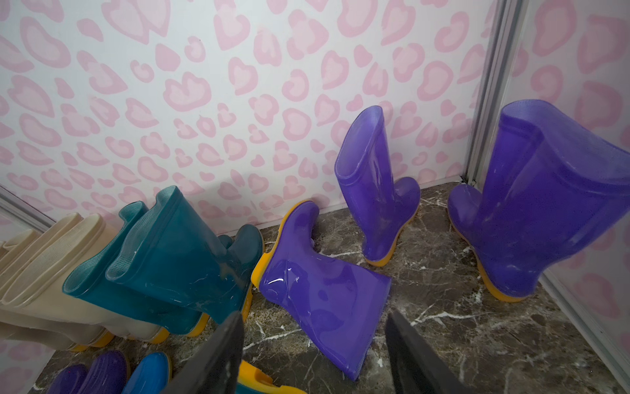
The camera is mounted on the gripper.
Give the straight-line distance between the toppled purple rubber boot @ 324,289 and the tool tip. Give it in inches. Answer in JSON.
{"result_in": 14}
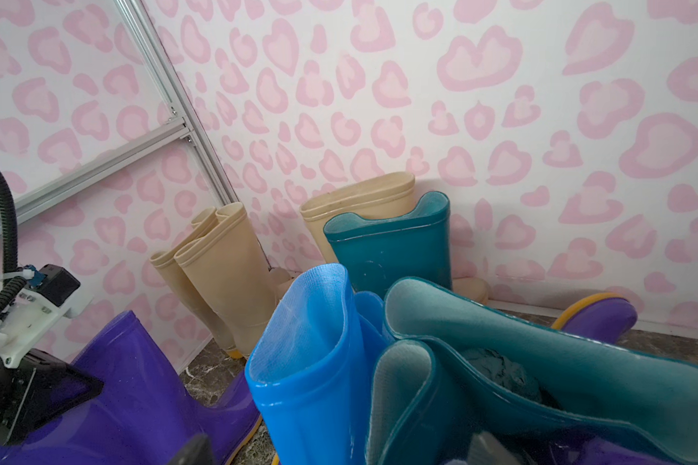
Give the straight-line distance between the dark teal rubber boot @ 533,355 and the tool tip. Give it in inches. Answer in JSON.
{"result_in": 6}
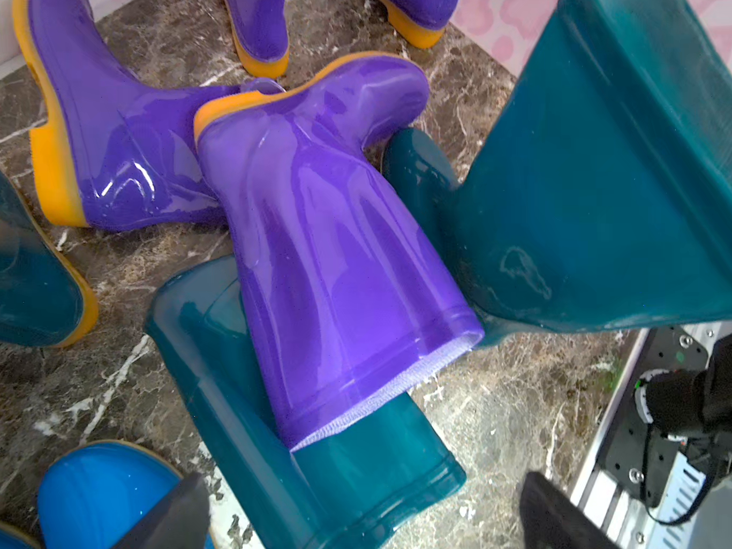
Give the straight-line distance between the fallen purple boot @ 333,278 and the tool tip. Give it in inches. Answer in JSON.
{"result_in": 6}
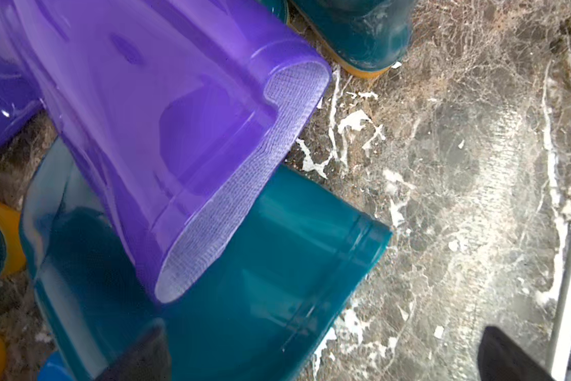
Give the straight-line distance between the toppled teal boot @ 256,294 and the tool tip. Give it in inches. Answer in JSON.
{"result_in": 4}
